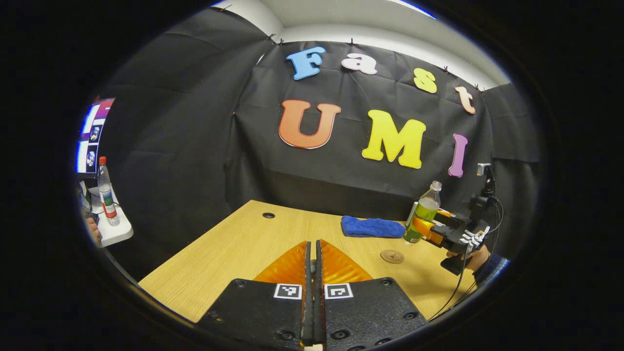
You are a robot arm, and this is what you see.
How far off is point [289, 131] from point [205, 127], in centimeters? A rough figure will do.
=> 44 centimeters
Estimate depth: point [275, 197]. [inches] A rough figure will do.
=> 31 inches
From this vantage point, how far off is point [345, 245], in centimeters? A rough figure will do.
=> 47 centimeters
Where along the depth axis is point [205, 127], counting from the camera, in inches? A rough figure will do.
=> 24 inches
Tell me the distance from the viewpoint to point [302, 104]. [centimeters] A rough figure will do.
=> 75 centimeters
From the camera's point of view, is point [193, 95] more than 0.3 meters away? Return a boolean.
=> true
